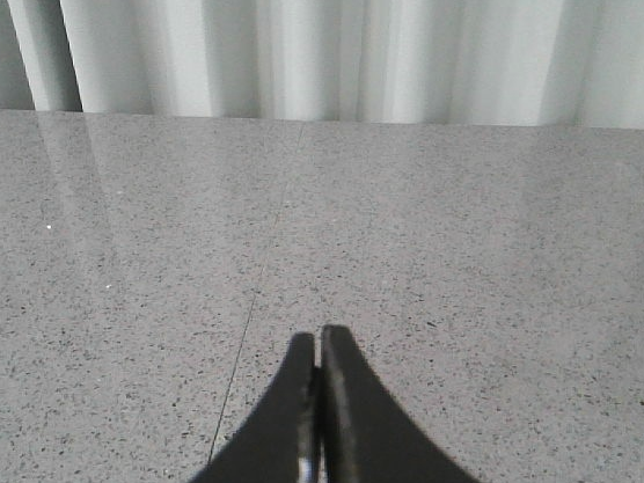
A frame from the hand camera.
Q: Camera distance of the spot at pixel (584, 300)?
A: ~41.1 centimetres
Q: Camera distance of the spot at pixel (448, 107)?
A: ~70.5 centimetres
Q: Camera distance of the spot at pixel (15, 328)?
A: ~38.1 centimetres
Q: Camera distance of the spot at pixel (166, 458)?
A: ~30.2 centimetres
Q: Camera distance of the spot at pixel (160, 273)?
A: ~43.2 centimetres
